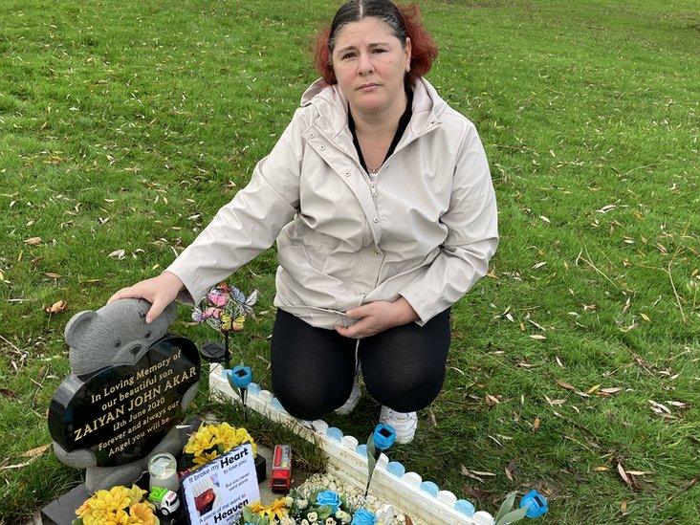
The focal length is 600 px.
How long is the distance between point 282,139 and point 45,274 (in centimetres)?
240

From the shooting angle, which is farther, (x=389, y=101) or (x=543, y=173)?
(x=543, y=173)

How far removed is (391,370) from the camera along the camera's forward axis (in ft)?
9.40

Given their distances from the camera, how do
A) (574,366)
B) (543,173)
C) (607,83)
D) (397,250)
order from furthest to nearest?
(607,83)
(543,173)
(574,366)
(397,250)

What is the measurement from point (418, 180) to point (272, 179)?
2.17 ft

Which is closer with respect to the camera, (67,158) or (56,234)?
(56,234)

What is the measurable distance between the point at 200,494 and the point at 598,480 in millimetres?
2073

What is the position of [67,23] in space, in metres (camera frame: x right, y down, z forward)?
(-4.58, -3.87, 9.52)

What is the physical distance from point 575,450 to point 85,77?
23.5 feet

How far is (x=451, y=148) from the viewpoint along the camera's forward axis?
2710 mm

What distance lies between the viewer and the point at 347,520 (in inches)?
93.8

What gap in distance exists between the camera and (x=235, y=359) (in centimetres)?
370

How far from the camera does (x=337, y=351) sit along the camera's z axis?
9.68 feet

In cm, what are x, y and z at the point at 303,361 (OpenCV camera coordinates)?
(-23, 48, 289)

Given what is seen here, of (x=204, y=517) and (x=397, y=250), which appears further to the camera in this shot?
(x=397, y=250)

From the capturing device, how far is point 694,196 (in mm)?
6416

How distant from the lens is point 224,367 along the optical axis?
3.27 metres

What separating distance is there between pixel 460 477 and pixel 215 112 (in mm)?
5415

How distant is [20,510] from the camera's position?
2607 mm

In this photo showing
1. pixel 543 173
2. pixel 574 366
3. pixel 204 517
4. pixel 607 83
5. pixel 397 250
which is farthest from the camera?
pixel 607 83

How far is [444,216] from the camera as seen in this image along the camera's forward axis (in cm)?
288

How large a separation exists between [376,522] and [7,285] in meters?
3.03

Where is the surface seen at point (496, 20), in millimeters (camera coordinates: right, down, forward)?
(3809, -6293, 15707)
